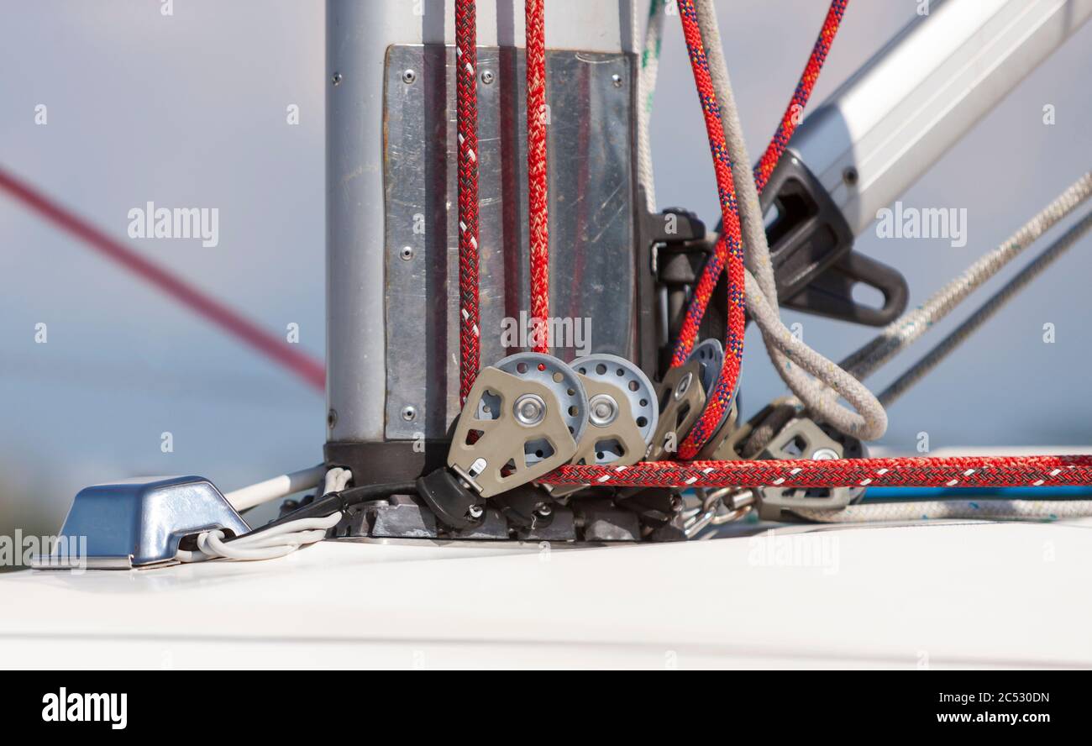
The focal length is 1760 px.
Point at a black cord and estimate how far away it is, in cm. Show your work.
Location: (338, 504)
Edge pixels: (224, 541), (414, 482)
Apparent size = √((414 − 224)² + (541 − 482)²) = 199 px
True size ≈ 11.6 cm
Depth = focal length × true size / apparent size = 1760 × 11.6 / 199 = 102.6 cm
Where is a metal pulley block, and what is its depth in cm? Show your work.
Location: (506, 433)
Edge pixels: (437, 517), (568, 366)
Apparent size = √((568 − 437)² + (517 − 366)²) = 200 px
True size ≈ 11.5 cm
Depth = focal length × true size / apparent size = 1760 × 11.5 / 200 = 101.2 cm
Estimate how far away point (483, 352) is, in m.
1.08
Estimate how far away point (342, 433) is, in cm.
108.4
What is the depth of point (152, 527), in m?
0.96
